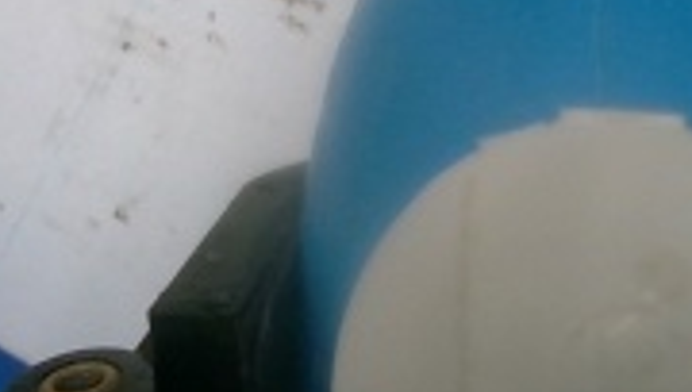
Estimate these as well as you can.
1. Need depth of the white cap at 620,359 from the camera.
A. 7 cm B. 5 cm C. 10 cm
B.
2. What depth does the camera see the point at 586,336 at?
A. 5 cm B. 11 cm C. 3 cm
A.
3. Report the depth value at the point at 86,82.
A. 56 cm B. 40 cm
B.
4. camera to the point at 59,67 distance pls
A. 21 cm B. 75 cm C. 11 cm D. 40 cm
D.
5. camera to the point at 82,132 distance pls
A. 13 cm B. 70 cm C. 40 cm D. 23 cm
C.
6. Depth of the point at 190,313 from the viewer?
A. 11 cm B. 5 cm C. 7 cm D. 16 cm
C.
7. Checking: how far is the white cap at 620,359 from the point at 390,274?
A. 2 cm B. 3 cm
A.
